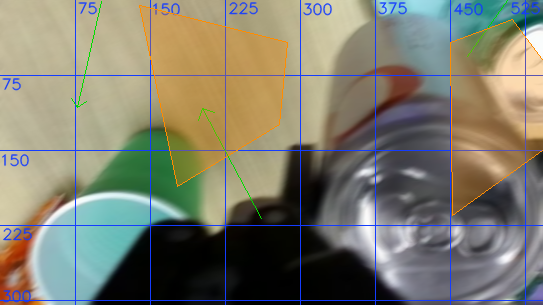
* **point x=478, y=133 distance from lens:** 13 cm.
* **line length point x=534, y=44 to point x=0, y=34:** 32 cm.
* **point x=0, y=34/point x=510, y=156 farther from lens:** Point x=0, y=34.
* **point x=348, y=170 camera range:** 14 cm.
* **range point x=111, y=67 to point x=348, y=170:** 29 cm.
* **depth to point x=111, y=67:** 39 cm.
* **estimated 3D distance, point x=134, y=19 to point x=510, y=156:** 30 cm.
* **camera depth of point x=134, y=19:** 38 cm.
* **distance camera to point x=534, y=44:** 28 cm.
